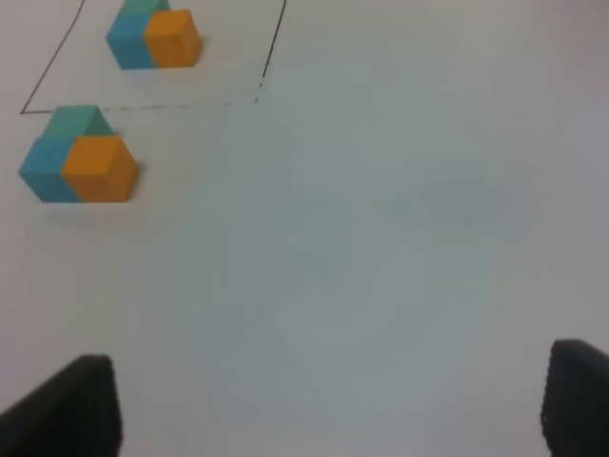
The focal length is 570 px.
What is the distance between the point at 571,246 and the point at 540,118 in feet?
0.430

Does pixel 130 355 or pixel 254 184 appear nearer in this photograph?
pixel 130 355

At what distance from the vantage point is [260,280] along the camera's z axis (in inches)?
16.86

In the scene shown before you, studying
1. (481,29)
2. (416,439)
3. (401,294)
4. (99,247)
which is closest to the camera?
(416,439)

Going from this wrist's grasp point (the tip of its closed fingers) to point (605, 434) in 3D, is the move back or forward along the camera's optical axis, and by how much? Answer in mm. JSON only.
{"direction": "back", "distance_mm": 22}

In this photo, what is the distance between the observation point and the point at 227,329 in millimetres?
407

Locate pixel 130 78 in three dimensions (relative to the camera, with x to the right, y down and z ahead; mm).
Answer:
(-182, -163, 612)

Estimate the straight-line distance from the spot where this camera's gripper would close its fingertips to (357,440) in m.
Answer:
0.245

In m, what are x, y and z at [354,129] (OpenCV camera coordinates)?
(0.046, -0.092, 0.511)

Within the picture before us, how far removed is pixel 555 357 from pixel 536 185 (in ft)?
1.161

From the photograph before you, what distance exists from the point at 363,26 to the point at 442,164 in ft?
0.705

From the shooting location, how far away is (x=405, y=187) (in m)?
0.460

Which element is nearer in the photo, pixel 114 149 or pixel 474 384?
pixel 474 384

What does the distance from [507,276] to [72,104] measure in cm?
46.2

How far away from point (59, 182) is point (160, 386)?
206mm

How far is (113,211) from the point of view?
49.8cm

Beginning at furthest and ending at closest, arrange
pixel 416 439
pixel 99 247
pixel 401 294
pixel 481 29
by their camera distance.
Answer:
1. pixel 481 29
2. pixel 99 247
3. pixel 401 294
4. pixel 416 439

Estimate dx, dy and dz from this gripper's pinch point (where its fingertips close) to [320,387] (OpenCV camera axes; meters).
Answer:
(0.007, 0.069, 0.249)

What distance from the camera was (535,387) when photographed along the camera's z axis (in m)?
0.345

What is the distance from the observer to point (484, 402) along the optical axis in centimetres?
34.6

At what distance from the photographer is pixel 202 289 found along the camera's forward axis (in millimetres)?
432

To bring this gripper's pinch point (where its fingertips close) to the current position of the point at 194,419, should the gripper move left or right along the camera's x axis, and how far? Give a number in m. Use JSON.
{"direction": "left", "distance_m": 0.074}

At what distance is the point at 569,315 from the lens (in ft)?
1.213

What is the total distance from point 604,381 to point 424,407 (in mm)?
267

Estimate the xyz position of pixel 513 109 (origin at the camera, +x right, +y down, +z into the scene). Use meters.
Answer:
(0.179, -0.104, 0.491)

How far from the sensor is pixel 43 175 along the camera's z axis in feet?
1.582

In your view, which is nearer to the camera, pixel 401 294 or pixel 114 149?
pixel 401 294
